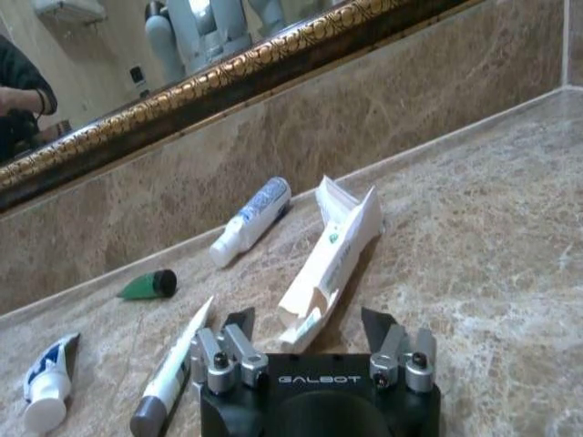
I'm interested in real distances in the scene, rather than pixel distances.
The spot at [470, 210] and the spot at [254, 139] sit about 298 mm from each other.
The 3D distance between the spot at [17, 114] and the wrapper at [332, 259] comes to 1677 mm.
Looking through the camera, the wrapper at [332, 259] is about 243 mm away.
Along the camera's viewing axis, the spot at [63, 66] is 2048 mm out.
The vector from the spot at [243, 370] to the spot at [94, 173] has a length of 477 mm.
